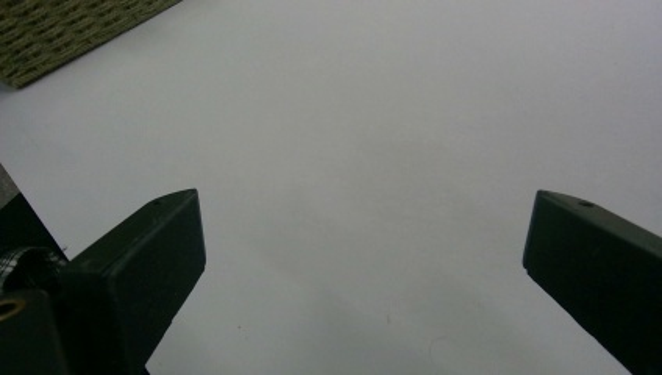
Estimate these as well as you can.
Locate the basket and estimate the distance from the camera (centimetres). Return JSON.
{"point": [63, 32], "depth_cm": 33.7}

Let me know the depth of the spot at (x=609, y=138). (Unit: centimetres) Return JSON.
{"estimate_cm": 22.6}

